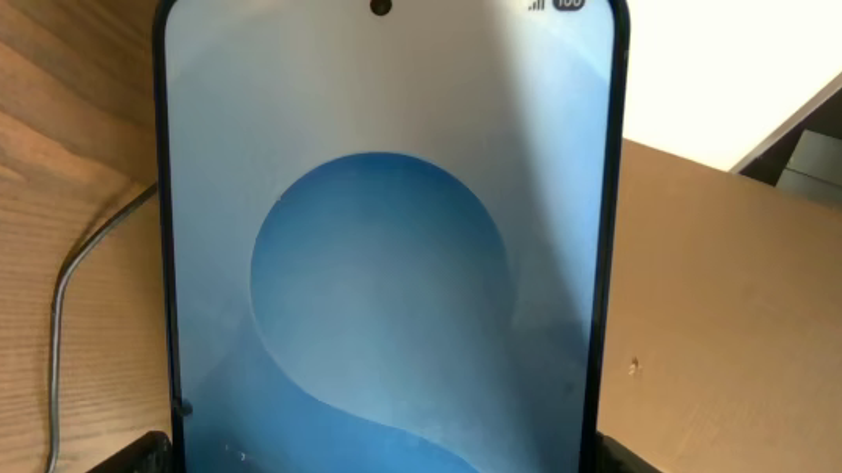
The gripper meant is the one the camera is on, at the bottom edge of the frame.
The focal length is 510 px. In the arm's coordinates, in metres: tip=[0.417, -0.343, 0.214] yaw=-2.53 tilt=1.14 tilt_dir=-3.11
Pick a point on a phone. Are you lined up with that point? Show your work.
Phone: pixel (389, 130)
Where the gripper would land if lowered vertically: (379, 462)
Offset right in the picture ≈ 0.037 m
Offset up in the picture ≈ 0.042 m
Picture right, in the arm's axes = (cos(yaw), sin(yaw)) = (cos(-2.53), sin(-2.53)) = (-0.819, -0.574)
Picture up, in the arm's axes = (-sin(yaw), cos(yaw)) = (0.574, -0.819)
Move = offset right × picture right + offset up × picture up = 0.037 × (-0.819, -0.574) + 0.042 × (0.574, -0.819) = (-0.006, -0.056) m
Target = tip + move = (0.417, -0.343) + (-0.006, -0.056) = (0.411, -0.399) m
Length of the move = √((-0.006)² + (-0.056)²) = 0.056 m
Lined up (within 0.02 m)? 0.056 ≥ 0.02, so no
